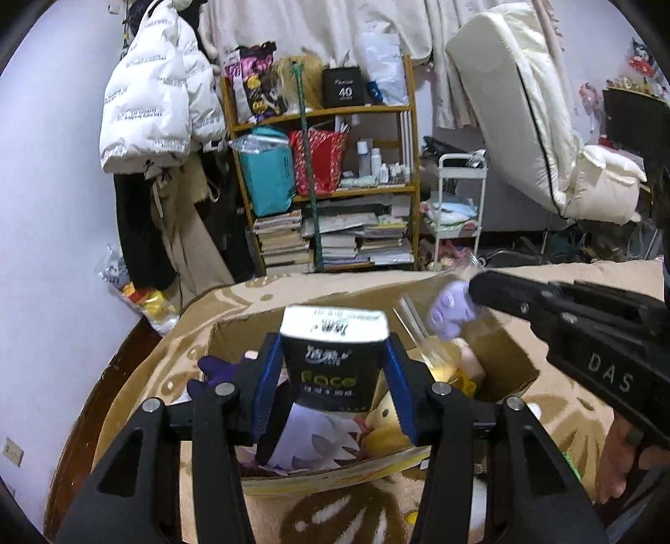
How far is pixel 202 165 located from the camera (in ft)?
2.822

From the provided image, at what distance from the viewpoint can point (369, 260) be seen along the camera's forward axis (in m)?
1.090

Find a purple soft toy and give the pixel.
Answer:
(450, 309)

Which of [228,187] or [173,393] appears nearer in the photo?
[173,393]

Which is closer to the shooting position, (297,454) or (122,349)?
(297,454)

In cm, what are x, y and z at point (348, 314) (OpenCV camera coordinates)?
(0.7, 1.8, 11.0)

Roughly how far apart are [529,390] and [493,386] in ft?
0.326

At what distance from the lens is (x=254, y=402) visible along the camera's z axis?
7.3 centimetres

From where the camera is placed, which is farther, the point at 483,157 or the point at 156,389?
the point at 483,157

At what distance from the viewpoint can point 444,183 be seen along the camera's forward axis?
100.4 cm

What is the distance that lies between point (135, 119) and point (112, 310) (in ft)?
2.534

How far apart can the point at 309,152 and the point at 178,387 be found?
804 mm

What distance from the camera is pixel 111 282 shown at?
2.309 feet

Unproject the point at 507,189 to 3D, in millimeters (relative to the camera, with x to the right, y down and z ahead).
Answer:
(966, -460, 1126)

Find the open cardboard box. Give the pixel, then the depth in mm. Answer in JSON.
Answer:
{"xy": [234, 334], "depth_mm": 222}

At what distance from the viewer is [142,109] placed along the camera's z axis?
433 millimetres

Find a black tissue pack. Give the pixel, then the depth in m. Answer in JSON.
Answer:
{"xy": [331, 356], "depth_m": 0.104}

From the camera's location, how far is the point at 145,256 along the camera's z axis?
74.5 centimetres

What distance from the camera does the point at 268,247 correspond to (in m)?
1.022

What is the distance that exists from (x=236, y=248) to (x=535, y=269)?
1.044 meters
